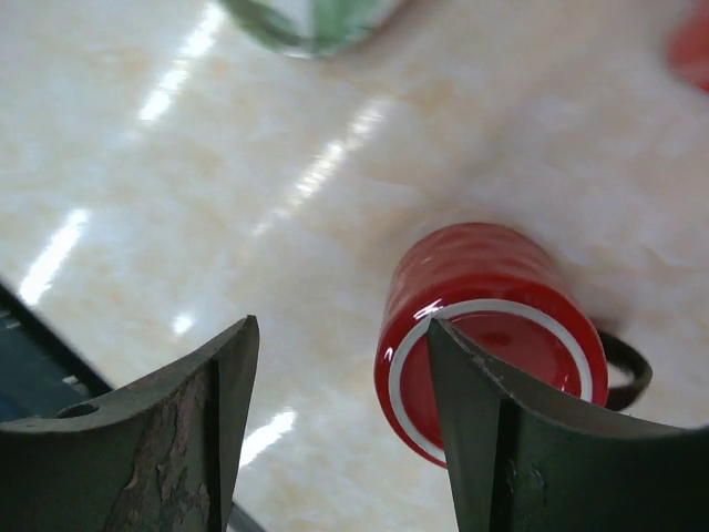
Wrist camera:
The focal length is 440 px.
The remaining forward travel before the fingers are even with the red mug at (476, 276) is 1.4 cm.
Compared with the fingertips, the red mug at (476, 276) sits off to the side by 4.6 cm to the right.
The distance separating the small handle from the fingertips is 15.9 cm.
